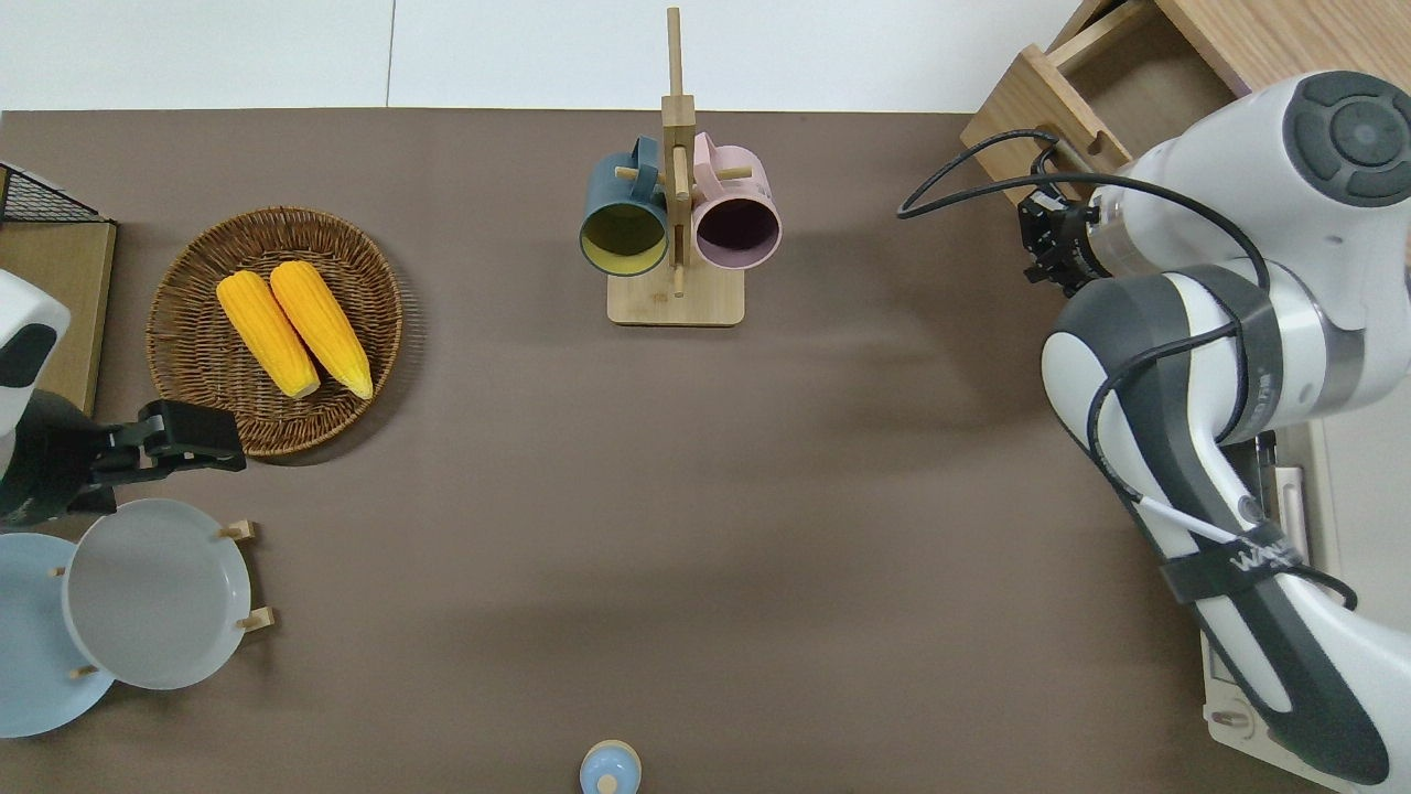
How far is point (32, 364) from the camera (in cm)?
35.1
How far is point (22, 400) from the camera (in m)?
0.353
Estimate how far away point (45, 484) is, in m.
0.381
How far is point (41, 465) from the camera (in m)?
0.375
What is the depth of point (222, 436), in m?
0.472
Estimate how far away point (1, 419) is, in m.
0.342
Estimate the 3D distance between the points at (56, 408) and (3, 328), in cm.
7.0
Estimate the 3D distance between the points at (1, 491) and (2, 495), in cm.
0.2
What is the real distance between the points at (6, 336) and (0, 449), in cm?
5.2
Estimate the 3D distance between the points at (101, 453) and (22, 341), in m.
0.094
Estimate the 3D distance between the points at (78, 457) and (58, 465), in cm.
1.2
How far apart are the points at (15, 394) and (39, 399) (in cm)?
4.5
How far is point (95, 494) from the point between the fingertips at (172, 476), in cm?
4.5
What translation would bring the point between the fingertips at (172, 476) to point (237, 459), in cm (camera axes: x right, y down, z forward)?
5.1, -1.3, -1.2
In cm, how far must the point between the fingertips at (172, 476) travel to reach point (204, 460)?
7.3
